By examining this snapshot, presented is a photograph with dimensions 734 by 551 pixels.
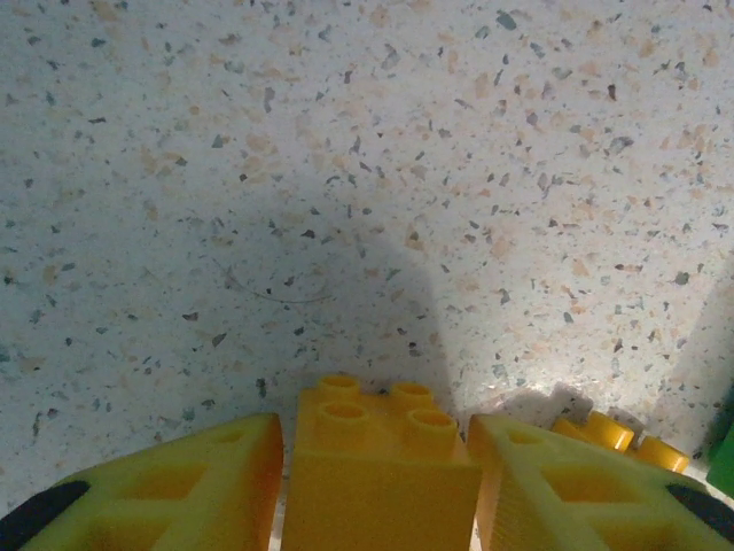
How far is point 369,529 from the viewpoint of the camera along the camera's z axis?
73mm

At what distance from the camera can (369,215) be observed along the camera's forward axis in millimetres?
98

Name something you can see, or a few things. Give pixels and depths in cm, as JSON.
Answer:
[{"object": "orange brick", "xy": [379, 471], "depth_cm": 7.1}]

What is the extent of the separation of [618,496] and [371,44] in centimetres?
9.3

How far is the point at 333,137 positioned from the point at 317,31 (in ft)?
0.071

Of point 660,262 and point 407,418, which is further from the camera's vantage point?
point 660,262

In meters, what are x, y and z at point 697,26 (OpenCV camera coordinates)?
(0.076, -0.057, 0.102)

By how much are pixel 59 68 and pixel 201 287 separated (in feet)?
0.168

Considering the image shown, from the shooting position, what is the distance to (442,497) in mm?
73

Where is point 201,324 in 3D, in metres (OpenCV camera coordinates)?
(-0.036, 0.011, 0.096)

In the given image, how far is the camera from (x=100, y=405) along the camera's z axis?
0.095 m

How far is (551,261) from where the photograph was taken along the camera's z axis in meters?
0.104

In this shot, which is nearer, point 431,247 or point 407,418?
point 407,418

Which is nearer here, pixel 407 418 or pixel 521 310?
pixel 407 418

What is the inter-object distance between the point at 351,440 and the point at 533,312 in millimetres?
55

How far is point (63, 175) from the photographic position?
90 mm

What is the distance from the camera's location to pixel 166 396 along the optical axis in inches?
3.82

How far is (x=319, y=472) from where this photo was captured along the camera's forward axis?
70mm
